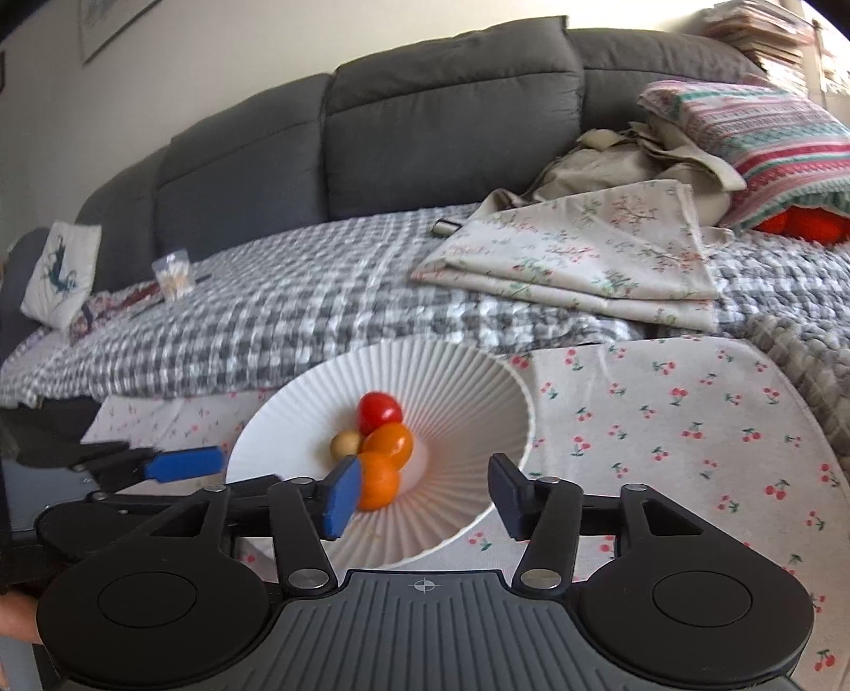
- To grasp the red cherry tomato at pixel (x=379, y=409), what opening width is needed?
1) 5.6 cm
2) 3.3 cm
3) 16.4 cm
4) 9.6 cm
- 2) 3.3 cm
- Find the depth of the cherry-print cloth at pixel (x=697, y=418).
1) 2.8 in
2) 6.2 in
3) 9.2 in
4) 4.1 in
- 3) 9.2 in
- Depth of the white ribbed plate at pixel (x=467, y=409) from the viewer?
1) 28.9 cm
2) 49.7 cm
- 1) 28.9 cm
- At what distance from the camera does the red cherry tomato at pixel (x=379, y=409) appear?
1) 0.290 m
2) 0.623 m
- 1) 0.290 m
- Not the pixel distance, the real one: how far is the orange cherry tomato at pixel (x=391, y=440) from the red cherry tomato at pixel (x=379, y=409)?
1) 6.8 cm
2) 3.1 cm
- 2) 3.1 cm
